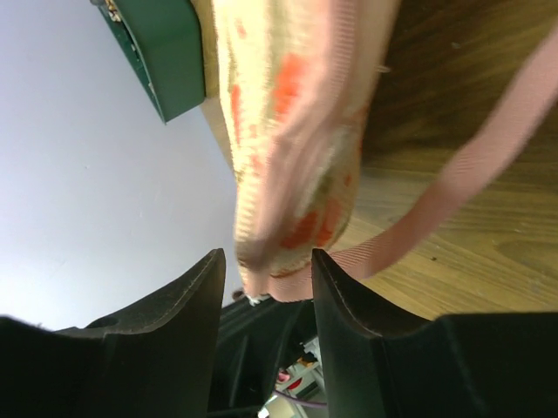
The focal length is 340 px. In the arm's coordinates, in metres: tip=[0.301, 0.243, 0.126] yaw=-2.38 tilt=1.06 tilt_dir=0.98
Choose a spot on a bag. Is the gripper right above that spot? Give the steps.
Bag: pixel (330, 50)
Going straight down, the gripper lands at: (452, 155)
Gap right in the picture ≈ -0.028 m
Gap up in the picture ≈ 0.067 m
Picture right, in the arm's axes = (cos(yaw), sin(yaw)) = (cos(-2.38), sin(-2.38)) = (-0.724, -0.690)
Picture up, in the arm's axes = (-sin(yaw), cos(yaw)) = (0.690, -0.724)
Move = gap right * picture right + gap up * picture up = -0.028 * (-0.724, -0.690) + 0.067 * (0.690, -0.724) = (0.067, -0.029) m
New position = tip + move = (0.301, 0.243) + (0.067, -0.029) = (0.368, 0.214) m
Distance to move = sqrt(0.067^2 + (-0.029)^2) = 0.073 m
Lined up (within 0.02 m)? 0.073 >= 0.02, so no
